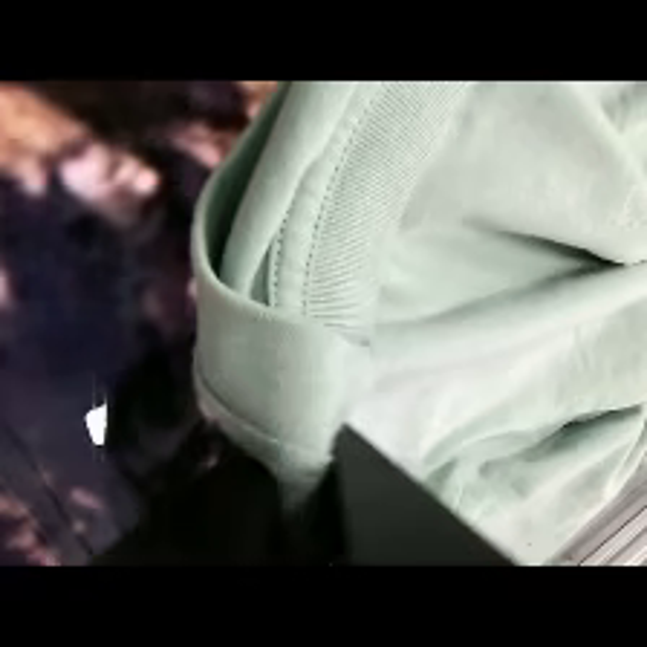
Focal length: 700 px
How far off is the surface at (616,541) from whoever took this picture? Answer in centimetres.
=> Somewhere near 48.3 cm.
